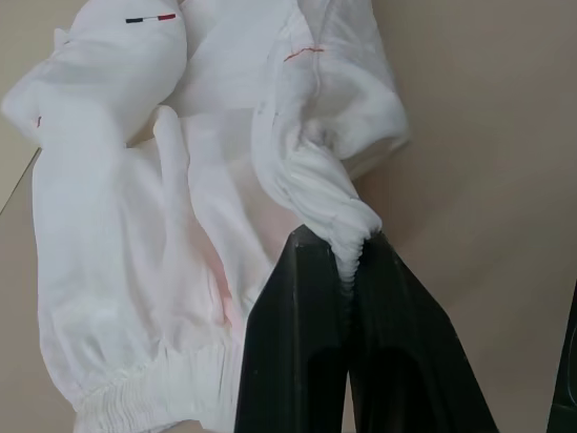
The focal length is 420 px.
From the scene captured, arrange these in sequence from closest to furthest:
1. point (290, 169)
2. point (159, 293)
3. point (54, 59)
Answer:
point (290, 169), point (159, 293), point (54, 59)

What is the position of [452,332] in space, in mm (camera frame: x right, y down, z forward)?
(26, 18, 65)

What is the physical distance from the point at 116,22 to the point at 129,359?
20.4 cm

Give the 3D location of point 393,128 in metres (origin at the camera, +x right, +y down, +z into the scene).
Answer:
(0.024, -0.020, 0.096)

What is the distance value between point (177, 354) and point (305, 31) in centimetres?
13.5

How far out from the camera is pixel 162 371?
17.7cm

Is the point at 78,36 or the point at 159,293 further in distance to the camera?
the point at 78,36

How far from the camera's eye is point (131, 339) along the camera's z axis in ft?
0.602

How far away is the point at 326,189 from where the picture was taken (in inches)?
2.95

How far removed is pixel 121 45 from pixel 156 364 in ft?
0.605

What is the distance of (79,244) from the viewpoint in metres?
0.204

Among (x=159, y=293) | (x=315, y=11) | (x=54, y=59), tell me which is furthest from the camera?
(x=54, y=59)

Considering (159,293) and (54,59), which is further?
(54,59)

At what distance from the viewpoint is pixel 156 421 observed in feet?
0.562

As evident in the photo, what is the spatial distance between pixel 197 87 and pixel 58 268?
12.7cm

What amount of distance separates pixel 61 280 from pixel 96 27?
16.2cm

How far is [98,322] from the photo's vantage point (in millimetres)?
190

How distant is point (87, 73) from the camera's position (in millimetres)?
234

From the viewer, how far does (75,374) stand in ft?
0.625

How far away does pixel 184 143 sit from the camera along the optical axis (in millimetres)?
199

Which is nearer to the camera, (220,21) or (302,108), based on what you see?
(302,108)

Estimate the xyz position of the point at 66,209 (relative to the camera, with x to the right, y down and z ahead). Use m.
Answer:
(-0.116, -0.004, 0.216)

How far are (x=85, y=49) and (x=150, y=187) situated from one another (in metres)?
0.117
